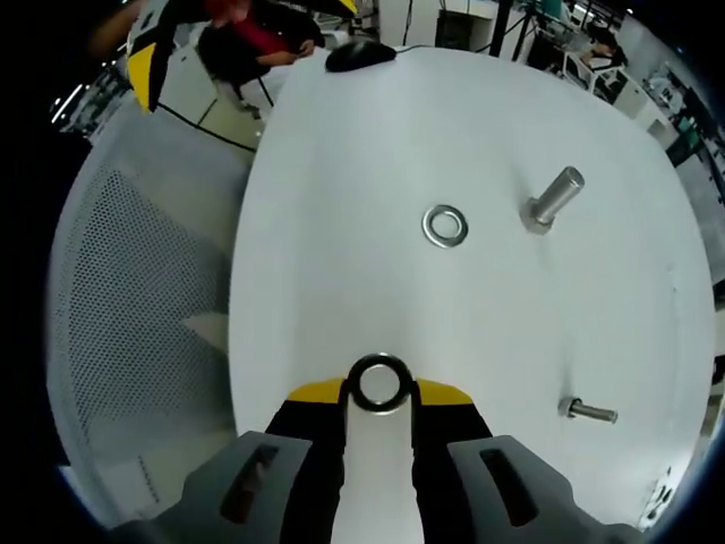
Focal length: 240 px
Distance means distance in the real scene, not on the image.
[request] how far point 321,202 from point 216,275
[reply] 0.111 m.
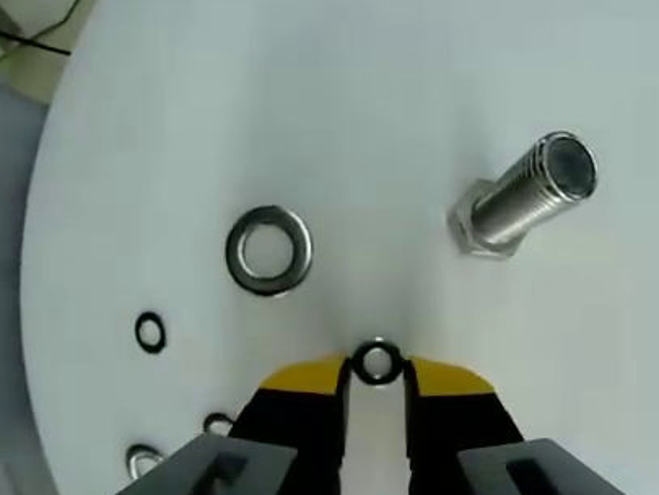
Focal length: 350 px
[request] how far point 87,344 from point 550,124
[reply] 0.252 m.
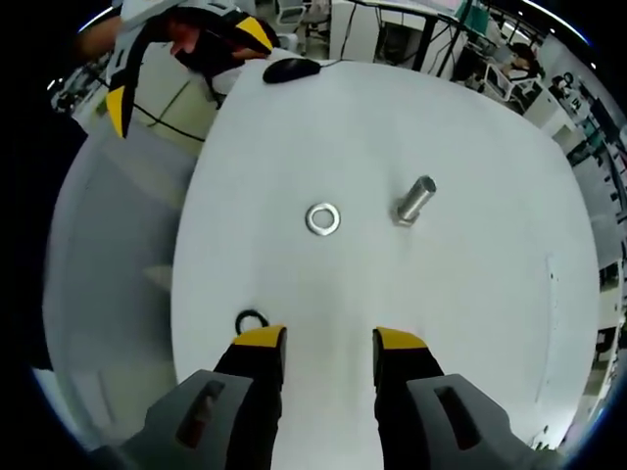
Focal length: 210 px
[request] how far point 281,335 from point 221,278
[reply] 0.130 m.
